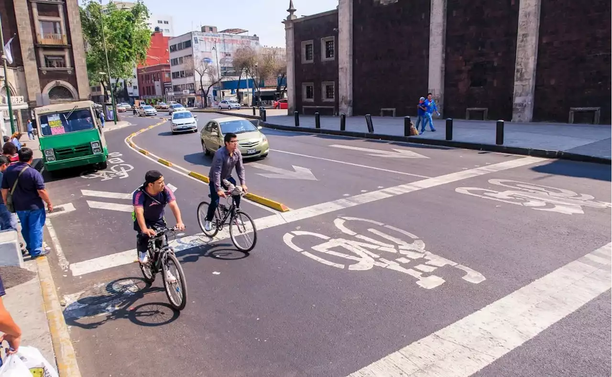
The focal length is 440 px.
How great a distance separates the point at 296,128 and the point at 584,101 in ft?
51.4

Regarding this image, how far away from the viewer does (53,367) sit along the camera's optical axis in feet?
12.8

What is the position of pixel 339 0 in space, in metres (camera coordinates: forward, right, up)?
(34.12, 2.59, 14.68)

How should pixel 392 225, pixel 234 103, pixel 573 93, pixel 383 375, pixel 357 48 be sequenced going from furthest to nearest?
pixel 234 103, pixel 357 48, pixel 573 93, pixel 392 225, pixel 383 375

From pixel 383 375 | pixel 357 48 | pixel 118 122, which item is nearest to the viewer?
pixel 383 375

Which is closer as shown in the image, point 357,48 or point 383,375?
point 383,375

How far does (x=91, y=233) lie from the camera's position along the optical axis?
8195 millimetres

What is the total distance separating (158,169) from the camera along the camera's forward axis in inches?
571

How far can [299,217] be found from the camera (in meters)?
8.38

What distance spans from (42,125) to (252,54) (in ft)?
203

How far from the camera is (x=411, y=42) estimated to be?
2936 centimetres

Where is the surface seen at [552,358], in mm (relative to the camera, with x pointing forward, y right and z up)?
(3848, 2165, -1491)

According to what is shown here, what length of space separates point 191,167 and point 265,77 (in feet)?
204

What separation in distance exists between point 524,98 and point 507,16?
4558 mm

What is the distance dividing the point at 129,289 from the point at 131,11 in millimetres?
61022

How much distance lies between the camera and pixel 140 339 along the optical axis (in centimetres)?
455

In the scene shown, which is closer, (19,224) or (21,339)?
(21,339)

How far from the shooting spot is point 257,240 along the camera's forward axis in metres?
7.31

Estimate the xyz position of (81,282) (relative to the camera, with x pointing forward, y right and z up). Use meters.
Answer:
(6.02, -3.09, -1.29)

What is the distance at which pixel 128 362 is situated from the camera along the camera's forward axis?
4.16 metres

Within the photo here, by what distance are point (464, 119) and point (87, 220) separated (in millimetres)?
23068

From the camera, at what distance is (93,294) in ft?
18.5

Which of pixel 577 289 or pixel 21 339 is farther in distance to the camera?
pixel 577 289
